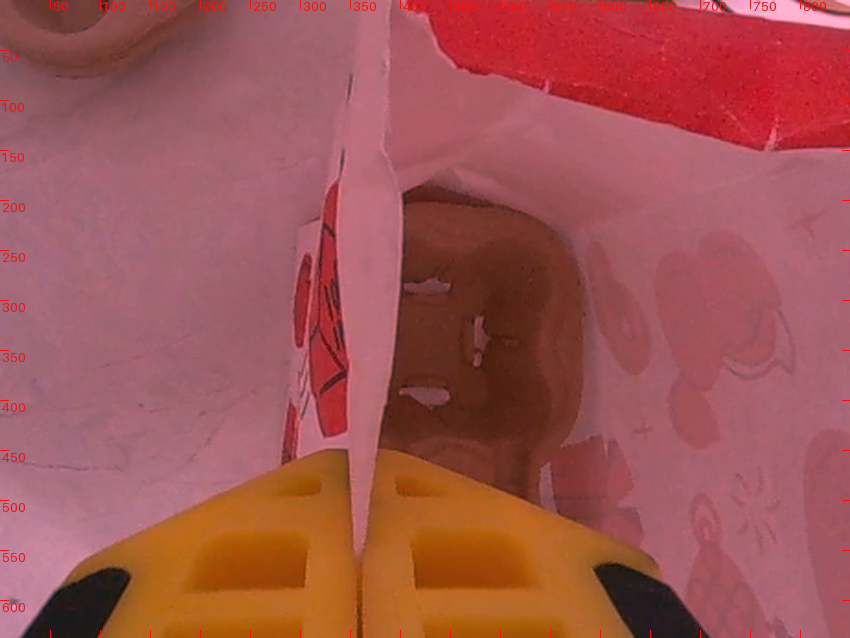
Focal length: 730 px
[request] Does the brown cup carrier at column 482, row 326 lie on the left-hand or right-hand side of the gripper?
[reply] right
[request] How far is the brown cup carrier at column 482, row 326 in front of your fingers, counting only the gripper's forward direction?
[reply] about 17.4 centimetres
